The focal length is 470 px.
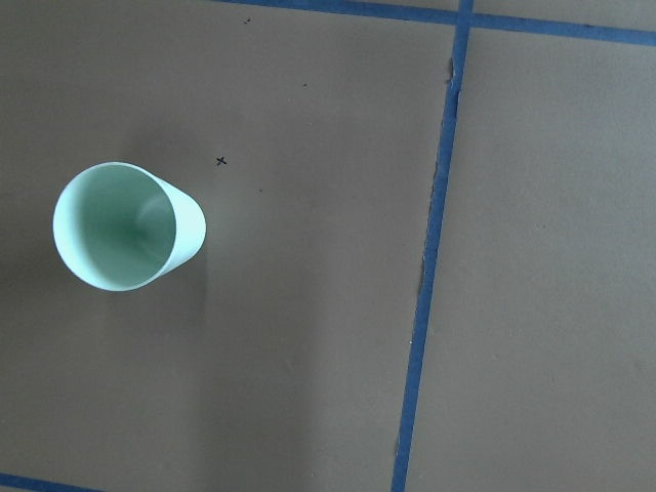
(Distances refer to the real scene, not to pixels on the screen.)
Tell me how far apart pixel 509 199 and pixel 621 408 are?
0.173 meters

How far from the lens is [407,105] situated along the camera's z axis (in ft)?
1.140

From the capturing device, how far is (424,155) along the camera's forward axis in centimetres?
34.8

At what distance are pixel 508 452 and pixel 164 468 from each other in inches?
10.32

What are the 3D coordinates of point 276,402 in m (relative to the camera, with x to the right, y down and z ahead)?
(-0.040, 0.120, 0.360)

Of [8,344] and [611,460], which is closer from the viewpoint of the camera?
[611,460]

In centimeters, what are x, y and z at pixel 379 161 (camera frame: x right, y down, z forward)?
(3.7, -6.1, 35.0)

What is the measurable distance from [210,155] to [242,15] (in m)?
0.106

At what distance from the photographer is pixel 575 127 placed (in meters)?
0.340

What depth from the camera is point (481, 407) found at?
351 millimetres

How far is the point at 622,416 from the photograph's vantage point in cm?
34.4

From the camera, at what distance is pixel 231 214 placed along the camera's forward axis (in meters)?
0.358

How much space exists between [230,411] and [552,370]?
0.796 ft

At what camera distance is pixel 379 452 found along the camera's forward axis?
0.356m

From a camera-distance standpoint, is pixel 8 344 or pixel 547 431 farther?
pixel 8 344

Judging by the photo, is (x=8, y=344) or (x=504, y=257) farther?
(x=8, y=344)

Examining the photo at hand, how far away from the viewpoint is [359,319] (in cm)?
35.4

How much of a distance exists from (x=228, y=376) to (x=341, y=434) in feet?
0.317

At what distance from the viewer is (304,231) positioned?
355 mm

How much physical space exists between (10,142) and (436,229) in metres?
0.334

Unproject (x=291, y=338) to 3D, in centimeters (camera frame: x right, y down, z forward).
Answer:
(-2.8, 7.1, 35.8)
